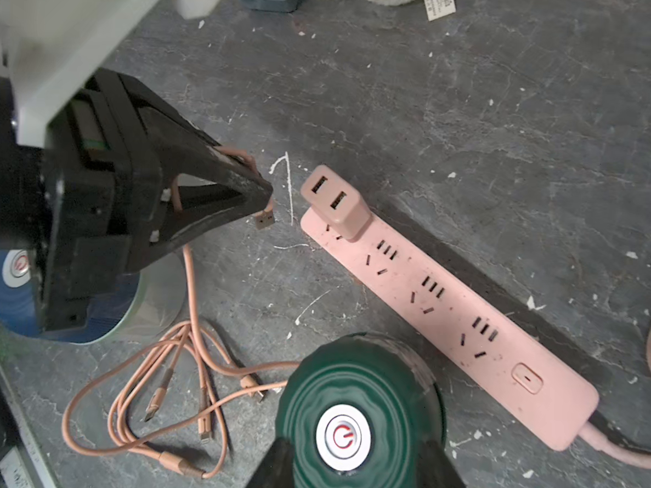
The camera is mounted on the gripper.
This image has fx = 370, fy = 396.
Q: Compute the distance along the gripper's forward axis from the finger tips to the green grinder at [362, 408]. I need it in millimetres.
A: 57 mm forward.
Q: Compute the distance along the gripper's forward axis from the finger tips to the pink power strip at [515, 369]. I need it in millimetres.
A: 114 mm forward.
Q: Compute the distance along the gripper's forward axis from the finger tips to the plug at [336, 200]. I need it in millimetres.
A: 166 mm forward.
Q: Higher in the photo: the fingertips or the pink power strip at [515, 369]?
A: In the photo, the pink power strip at [515, 369] appears higher than the fingertips.
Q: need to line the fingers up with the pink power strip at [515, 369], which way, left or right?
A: I'd say right.
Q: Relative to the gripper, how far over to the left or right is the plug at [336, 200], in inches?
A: 0.7 in left.
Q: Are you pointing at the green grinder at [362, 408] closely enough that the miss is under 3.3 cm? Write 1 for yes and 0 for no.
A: 0
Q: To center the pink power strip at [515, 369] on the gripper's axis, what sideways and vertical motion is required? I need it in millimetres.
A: Move the gripper 98 mm right and 83 mm down.
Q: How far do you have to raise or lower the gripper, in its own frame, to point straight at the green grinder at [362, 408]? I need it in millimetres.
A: In the gripper's frame, the vertical correction needed to align with the green grinder at [362, 408] is 51 mm down.
